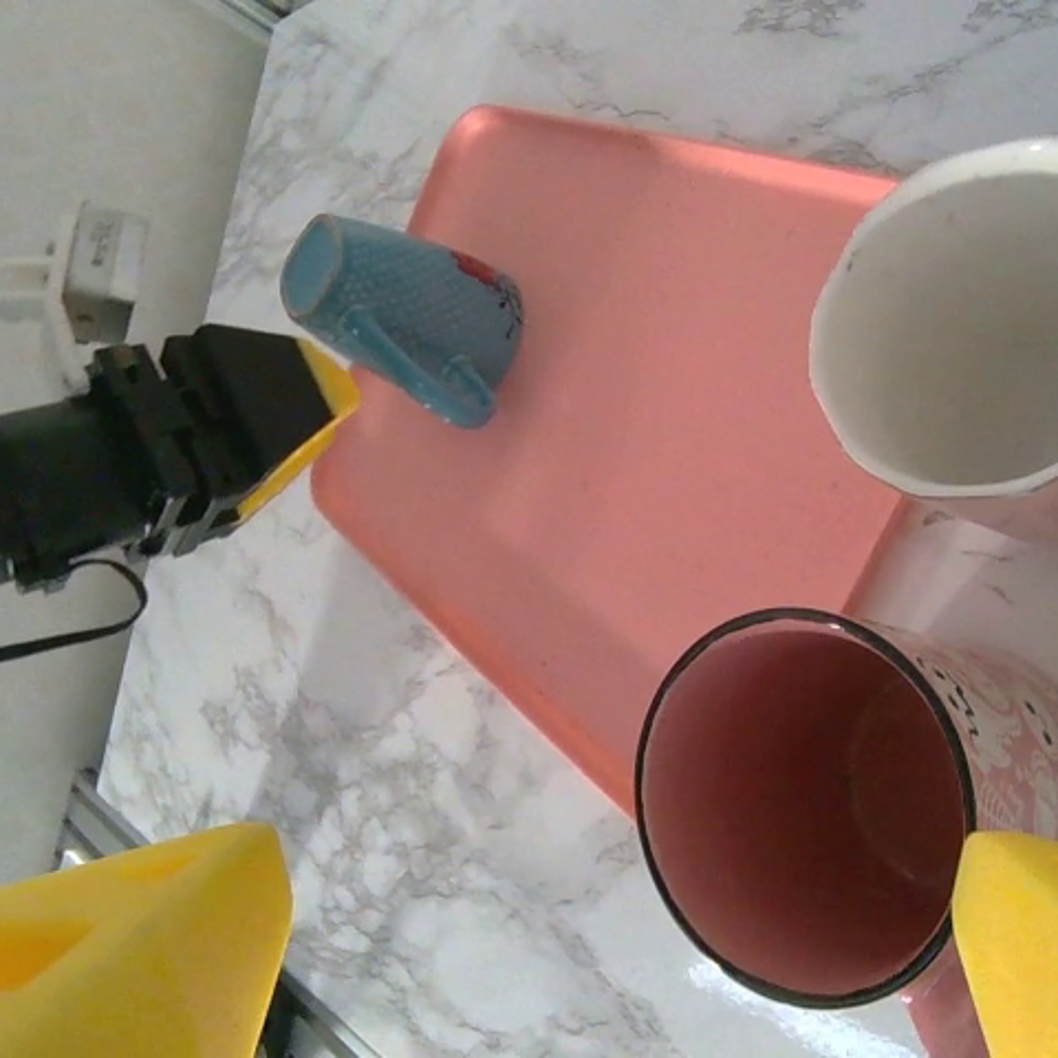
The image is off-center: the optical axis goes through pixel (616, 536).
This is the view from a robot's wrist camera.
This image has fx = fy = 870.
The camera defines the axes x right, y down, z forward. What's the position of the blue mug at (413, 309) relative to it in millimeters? (-99, -111, 423)
